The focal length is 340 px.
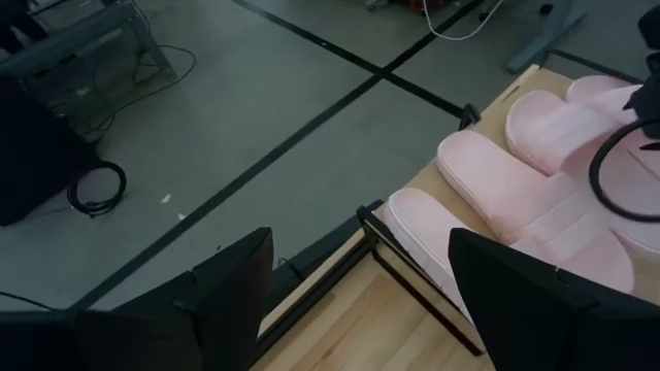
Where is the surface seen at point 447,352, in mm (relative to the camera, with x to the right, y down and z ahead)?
(159, 228, 460)

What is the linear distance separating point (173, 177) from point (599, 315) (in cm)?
205.3

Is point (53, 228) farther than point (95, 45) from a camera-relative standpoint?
No

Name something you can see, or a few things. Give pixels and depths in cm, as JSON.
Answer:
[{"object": "slides", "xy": [516, 186], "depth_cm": 39.3}]

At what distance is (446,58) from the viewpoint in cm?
212.5

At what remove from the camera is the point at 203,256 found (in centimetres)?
157.1

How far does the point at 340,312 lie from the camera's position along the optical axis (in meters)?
0.511

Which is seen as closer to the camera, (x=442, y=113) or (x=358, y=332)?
(x=358, y=332)

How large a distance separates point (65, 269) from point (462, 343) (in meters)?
1.889

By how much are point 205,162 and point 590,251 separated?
6.144 feet

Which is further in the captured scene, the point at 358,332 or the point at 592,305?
the point at 358,332

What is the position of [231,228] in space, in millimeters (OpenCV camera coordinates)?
(-495, 195, 1639)

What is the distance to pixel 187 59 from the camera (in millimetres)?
2537

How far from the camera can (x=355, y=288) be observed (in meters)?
0.529

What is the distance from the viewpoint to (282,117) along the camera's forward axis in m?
2.035

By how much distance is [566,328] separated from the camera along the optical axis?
0.060 metres

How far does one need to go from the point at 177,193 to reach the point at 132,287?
522 millimetres

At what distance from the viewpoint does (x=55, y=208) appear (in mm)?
1845
